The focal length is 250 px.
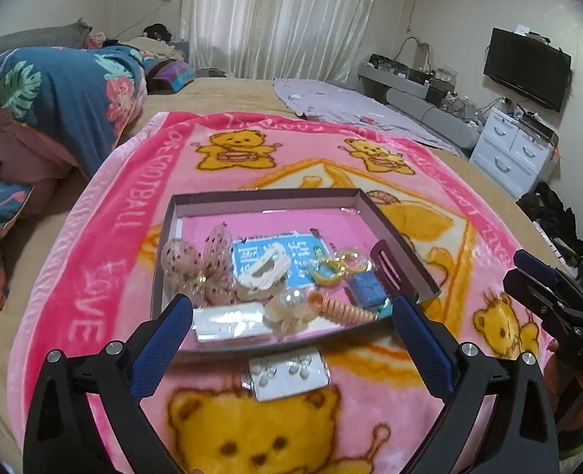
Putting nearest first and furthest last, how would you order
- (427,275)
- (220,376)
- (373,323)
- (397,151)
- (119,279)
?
(220,376) < (373,323) < (119,279) < (427,275) < (397,151)

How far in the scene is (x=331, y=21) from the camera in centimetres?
189.9

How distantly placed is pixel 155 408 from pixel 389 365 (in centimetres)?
22.5

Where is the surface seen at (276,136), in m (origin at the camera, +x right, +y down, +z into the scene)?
(-0.039, -0.262, 0.611)

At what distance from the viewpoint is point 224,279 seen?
0.25m

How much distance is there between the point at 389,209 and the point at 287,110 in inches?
24.91

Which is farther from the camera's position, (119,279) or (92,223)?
(92,223)

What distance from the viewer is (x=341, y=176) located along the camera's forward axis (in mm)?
498

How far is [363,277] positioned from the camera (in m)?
0.27

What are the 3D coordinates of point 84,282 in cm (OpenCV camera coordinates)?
(-25.7, 5.9, 22.3)

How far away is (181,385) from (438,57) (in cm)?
296.0

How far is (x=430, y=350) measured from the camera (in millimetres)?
73

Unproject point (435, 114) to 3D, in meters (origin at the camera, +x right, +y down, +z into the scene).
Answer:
(1.190, -0.994, 1.603)

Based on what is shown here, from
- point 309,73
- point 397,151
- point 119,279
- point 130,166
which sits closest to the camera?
point 119,279

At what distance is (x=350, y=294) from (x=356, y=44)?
3.02 m

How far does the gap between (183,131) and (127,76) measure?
0.21m

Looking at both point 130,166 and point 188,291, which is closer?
point 188,291

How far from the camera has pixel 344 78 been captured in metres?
2.46

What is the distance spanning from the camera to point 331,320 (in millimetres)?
246

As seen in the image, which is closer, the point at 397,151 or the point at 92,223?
the point at 92,223

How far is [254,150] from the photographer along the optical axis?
52.9cm

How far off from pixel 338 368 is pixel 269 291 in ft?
0.34

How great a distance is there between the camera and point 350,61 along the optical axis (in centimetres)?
230.8
